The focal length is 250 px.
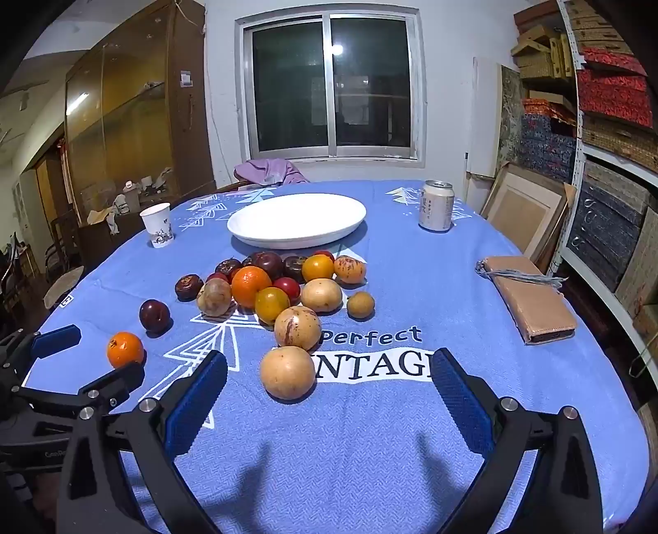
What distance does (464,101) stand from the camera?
1.102m

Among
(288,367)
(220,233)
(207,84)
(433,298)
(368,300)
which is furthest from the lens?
(207,84)

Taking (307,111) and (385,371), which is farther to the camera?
(307,111)

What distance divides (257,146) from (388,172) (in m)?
0.908

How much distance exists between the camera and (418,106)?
4.126 ft

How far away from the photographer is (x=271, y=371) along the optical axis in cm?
18.0

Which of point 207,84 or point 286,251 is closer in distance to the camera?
point 286,251

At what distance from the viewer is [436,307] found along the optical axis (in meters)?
0.271

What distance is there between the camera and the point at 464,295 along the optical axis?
0.931ft

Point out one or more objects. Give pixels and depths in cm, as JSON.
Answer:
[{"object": "white oval plate", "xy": [296, 221], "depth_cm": 49.4}, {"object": "tan fruit", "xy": [288, 372], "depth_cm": 17.7}, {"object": "drink can", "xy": [436, 206], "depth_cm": 41.8}, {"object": "orange", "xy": [126, 349], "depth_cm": 18.5}, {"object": "paper cup", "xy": [157, 225], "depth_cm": 43.1}, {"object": "tan wallet", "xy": [531, 300], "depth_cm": 23.5}]

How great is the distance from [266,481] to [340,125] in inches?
67.66

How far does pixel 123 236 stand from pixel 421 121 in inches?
77.70

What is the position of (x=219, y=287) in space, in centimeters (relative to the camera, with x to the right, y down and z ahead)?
(-12.2, 0.8, 25.9)

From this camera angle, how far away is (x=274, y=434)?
15.8 cm

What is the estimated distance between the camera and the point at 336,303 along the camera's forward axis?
26.6 cm

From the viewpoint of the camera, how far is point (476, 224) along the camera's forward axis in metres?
0.462

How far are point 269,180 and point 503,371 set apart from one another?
51.20 inches

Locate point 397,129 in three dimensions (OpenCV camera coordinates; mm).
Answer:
(435, -988, 1402)
